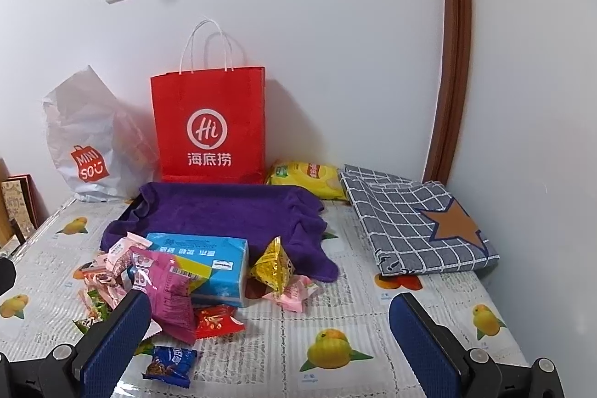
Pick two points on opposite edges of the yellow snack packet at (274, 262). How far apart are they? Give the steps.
Physical size ≈ 4.5 cm
Edges: (263, 254), (291, 274)
Size in the image = √((291 - 263)² + (274 - 254)²) = 34 px
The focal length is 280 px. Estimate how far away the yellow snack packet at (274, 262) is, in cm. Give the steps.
Distance = focal length · physical size / size in the image = 280 · 4.5 / 34 = 37.1 cm
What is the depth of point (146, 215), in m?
0.54
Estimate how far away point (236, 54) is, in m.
0.56
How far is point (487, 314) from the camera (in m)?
0.31
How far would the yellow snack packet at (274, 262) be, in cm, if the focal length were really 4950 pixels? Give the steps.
Distance = focal length · physical size / size in the image = 4950 · 4.5 / 34 = 655.1 cm
